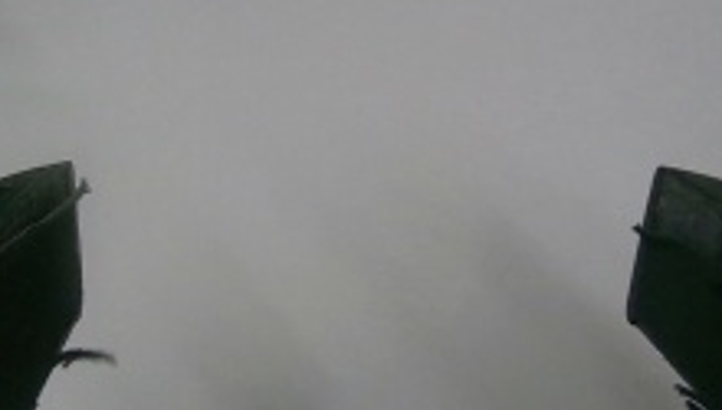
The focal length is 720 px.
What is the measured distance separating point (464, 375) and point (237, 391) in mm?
55

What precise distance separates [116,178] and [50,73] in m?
0.060

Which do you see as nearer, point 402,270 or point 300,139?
point 402,270

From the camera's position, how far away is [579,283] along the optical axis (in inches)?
7.55

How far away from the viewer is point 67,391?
17.5 centimetres

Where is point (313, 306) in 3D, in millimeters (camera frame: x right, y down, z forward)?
(-13, 27, 189)

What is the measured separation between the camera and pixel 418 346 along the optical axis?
0.596 ft

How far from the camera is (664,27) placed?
0.821ft

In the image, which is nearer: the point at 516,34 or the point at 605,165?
the point at 605,165

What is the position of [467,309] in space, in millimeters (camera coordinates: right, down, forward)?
(27, 27, 187)

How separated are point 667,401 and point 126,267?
0.461 feet

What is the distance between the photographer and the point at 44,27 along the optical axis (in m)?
0.261

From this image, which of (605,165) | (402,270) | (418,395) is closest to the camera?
(418,395)

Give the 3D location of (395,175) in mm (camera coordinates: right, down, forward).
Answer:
(10, -9, 214)

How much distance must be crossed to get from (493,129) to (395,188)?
3.8 cm

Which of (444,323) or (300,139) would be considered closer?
(444,323)

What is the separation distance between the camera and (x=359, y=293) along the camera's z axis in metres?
0.191

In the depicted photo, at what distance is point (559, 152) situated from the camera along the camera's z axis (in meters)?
0.218

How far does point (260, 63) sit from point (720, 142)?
145 mm

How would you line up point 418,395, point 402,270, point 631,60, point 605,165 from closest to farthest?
point 418,395 < point 402,270 < point 605,165 < point 631,60

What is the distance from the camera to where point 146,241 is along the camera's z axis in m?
0.202

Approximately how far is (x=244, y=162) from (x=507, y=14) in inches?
4.32

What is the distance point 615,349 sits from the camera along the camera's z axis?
0.181m
